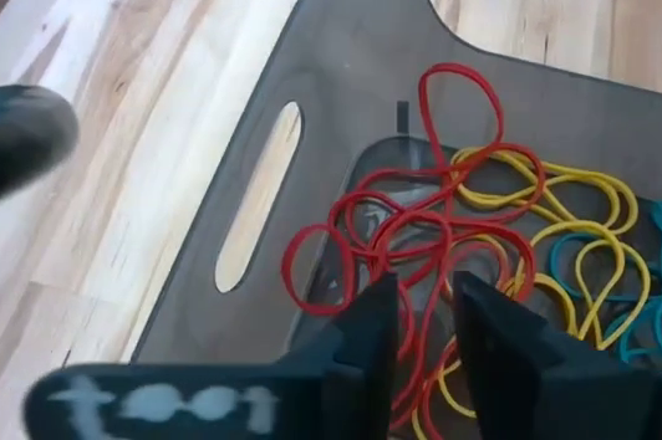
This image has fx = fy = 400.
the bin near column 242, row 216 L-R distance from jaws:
3.0 inches to the left
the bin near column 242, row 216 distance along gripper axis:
2.6 inches
